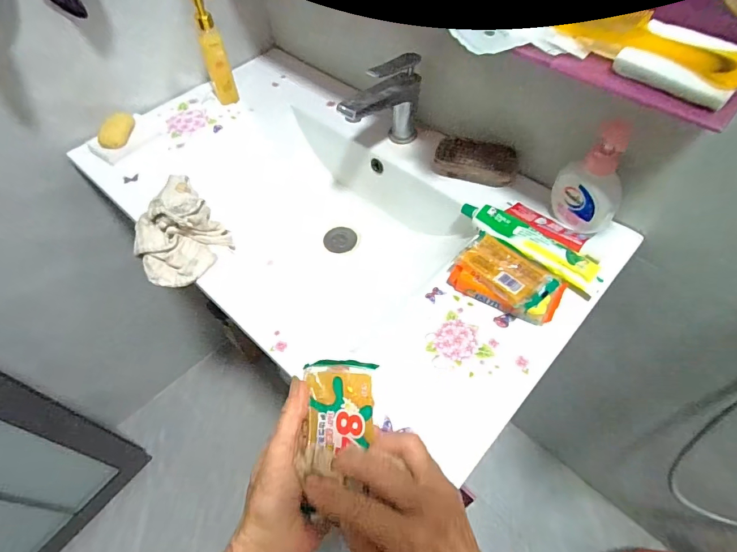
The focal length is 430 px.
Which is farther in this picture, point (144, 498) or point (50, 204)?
point (144, 498)

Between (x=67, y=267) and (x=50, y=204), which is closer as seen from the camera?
(x=50, y=204)

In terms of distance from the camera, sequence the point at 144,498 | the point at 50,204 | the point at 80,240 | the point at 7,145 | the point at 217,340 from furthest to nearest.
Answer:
the point at 217,340, the point at 144,498, the point at 80,240, the point at 50,204, the point at 7,145

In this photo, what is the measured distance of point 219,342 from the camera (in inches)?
52.37

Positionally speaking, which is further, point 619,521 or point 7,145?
point 619,521

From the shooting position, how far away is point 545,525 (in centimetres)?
106.0

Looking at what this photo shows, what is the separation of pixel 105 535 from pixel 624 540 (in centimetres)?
129.4

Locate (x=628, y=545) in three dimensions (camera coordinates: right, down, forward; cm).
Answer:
(62.3, 64.6, 101.9)

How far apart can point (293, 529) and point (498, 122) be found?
22.77 inches

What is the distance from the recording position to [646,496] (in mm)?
950

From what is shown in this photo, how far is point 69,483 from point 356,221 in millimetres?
999

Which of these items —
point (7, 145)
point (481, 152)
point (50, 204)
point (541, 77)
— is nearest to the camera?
point (541, 77)

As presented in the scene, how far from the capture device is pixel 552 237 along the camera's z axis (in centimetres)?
57.0

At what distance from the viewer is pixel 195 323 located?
128.7 centimetres

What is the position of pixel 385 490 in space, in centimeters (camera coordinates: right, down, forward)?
(1.1, 13.4, 26.7)

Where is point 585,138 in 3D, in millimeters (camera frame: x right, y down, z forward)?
(265, -169, 521)

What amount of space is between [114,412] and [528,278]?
3.950ft

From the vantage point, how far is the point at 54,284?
994 millimetres

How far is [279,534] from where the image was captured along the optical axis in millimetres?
283

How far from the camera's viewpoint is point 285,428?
0.31 metres

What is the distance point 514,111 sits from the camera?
1.972ft

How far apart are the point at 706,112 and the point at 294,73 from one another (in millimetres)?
715

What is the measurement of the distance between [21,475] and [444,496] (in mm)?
1156
